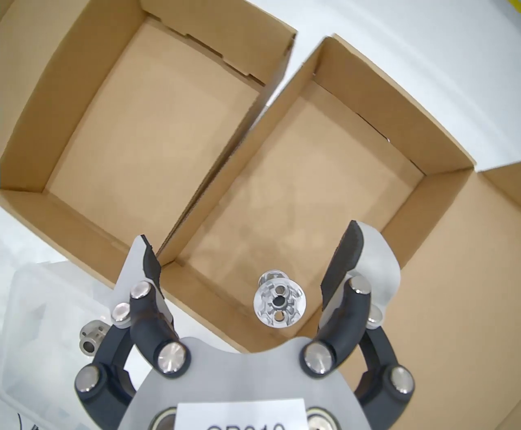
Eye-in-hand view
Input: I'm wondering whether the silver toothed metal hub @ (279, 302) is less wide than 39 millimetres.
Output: no
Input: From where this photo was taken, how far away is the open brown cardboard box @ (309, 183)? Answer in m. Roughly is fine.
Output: 0.26 metres
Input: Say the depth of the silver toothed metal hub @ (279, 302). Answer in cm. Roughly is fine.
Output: 21 centimetres
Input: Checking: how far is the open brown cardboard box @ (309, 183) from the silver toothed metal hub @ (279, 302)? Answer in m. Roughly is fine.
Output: 0.15 metres
